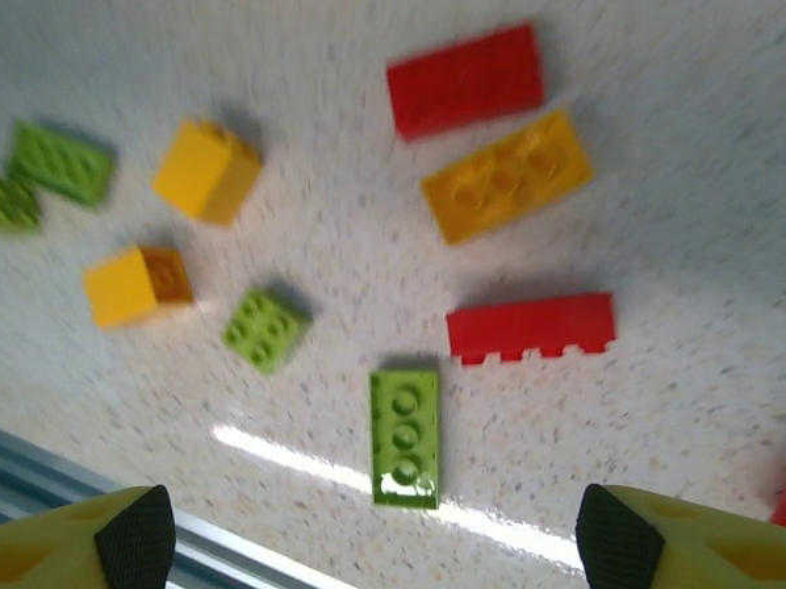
Input: Determine the vertical component, in the gripper camera image, of the yellow lego at (539, 163)'s offset from the gripper's pointing line. (in millimeters) Use signs: + is up.
Output: +37
Input: Determine the vertical component, in the gripper camera image, of the light green lego at (74, 170)'s offset from the gripper's pointing line. (in millimeters) Count up as positive.
Output: +22
Input: How far away does the light green lego at (74, 170) sit from the point where this was shot in millimeters?
Output: 284
